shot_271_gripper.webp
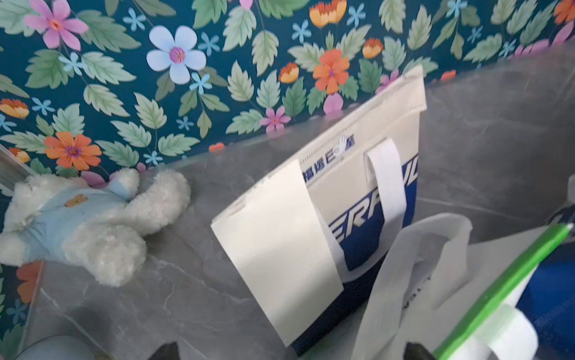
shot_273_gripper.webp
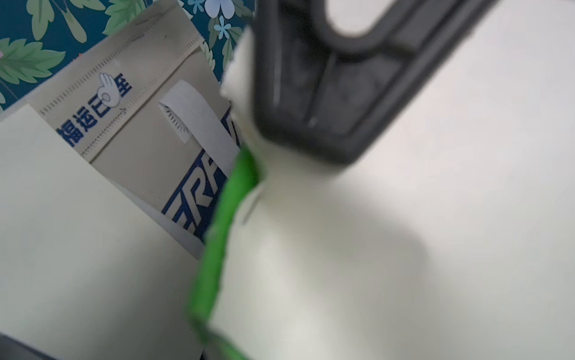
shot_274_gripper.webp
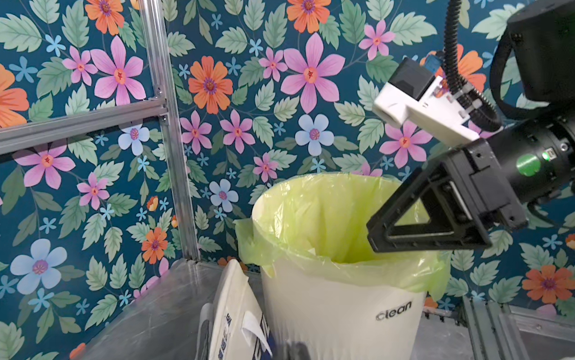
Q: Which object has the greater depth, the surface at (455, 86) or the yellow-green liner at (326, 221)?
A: yellow-green liner at (326, 221)
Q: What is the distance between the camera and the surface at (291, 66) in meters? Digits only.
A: 0.635
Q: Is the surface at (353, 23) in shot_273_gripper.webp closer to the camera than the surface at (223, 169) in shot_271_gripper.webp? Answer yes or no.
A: Yes
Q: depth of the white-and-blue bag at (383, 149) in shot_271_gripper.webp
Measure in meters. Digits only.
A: 0.248
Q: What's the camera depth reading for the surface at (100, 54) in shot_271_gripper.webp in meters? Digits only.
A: 0.451
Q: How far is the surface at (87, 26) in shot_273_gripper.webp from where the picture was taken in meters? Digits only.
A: 0.417
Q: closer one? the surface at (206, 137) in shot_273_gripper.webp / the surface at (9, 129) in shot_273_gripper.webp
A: surface at (9, 129) in shot_273_gripper.webp
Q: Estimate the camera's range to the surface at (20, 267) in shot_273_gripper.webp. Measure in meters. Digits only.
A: 0.126
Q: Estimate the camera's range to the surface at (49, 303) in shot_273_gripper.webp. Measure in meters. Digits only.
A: 0.130
